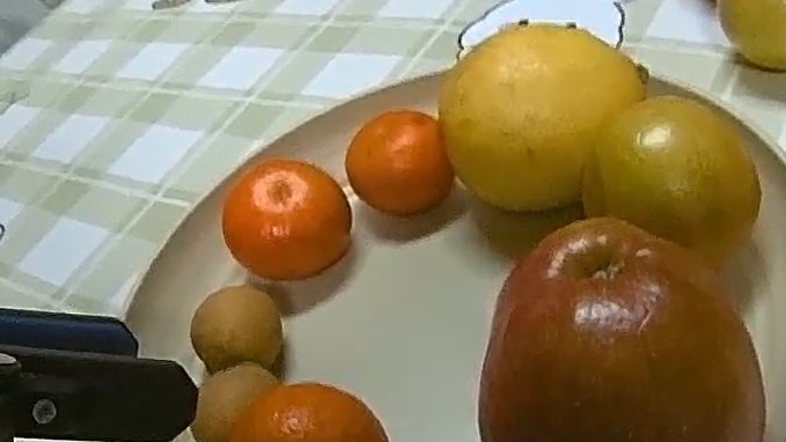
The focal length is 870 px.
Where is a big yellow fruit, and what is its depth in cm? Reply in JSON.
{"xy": [527, 101], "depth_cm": 23.0}
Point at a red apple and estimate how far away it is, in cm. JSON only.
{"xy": [624, 373], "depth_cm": 14.8}
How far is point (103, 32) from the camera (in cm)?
48.8
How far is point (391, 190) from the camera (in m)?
0.27
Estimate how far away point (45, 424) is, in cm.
16.5
